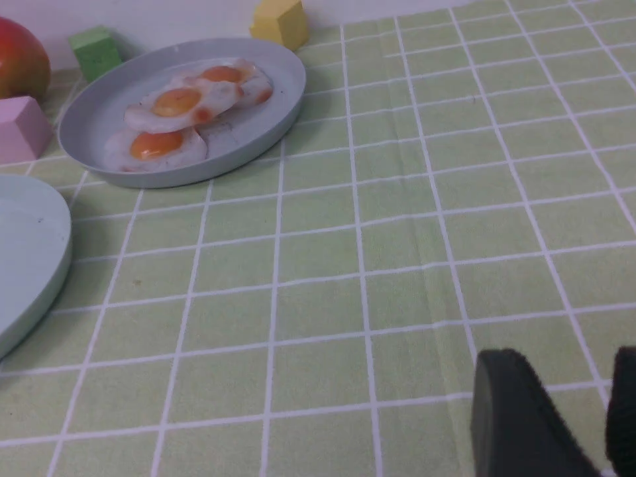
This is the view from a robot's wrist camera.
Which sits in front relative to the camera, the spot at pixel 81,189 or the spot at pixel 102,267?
the spot at pixel 102,267
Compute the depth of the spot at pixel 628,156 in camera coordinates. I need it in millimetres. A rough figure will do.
about 355 mm
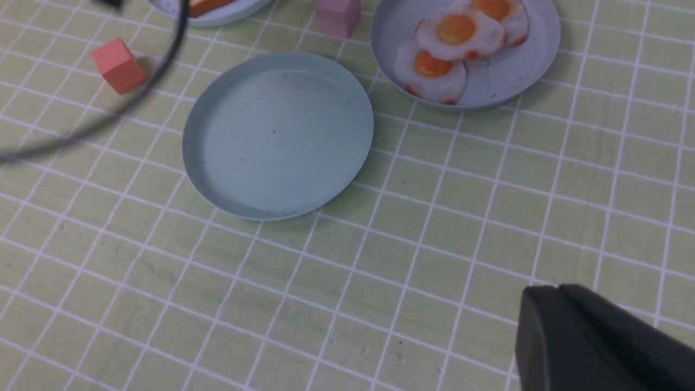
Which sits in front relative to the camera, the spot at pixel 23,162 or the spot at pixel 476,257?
the spot at pixel 476,257
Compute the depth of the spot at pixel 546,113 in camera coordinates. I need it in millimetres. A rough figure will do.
about 469 mm
